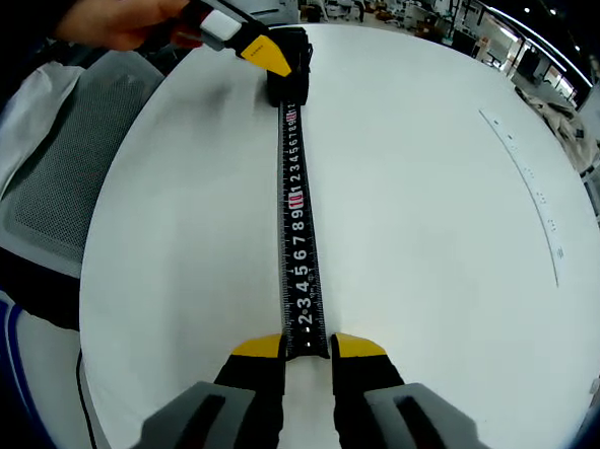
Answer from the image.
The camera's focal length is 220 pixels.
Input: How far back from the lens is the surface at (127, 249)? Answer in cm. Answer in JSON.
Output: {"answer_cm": 15.5}
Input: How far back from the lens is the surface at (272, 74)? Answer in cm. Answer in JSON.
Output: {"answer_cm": 18.3}
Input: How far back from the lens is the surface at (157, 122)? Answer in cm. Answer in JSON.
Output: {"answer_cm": 23.2}
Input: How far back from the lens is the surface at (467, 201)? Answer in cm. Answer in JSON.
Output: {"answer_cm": 15.7}
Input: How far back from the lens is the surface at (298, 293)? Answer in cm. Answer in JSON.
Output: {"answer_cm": 12.3}
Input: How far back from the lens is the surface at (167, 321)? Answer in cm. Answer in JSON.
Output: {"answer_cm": 12.9}
